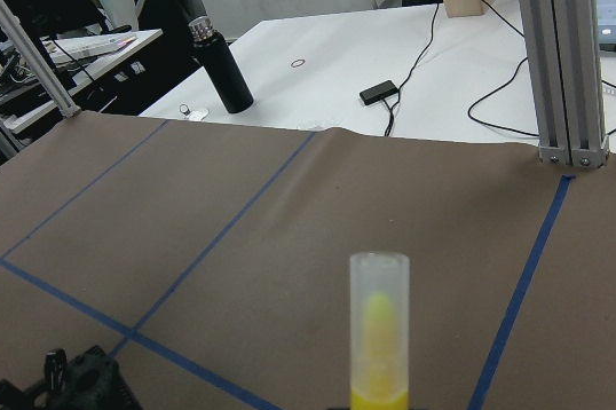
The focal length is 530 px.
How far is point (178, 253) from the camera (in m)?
0.717
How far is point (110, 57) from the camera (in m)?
2.069
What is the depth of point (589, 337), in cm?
43.2
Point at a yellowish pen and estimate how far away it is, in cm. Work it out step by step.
Position in the image: (379, 351)
Opposite edges: (350, 341), (408, 341)
Span in the image = 408 - 350 = 58 px
True span ≈ 1.6 cm
Distance from the camera = focal length × true span / span in the image = 530 × 1.6 / 58 = 14.6 cm
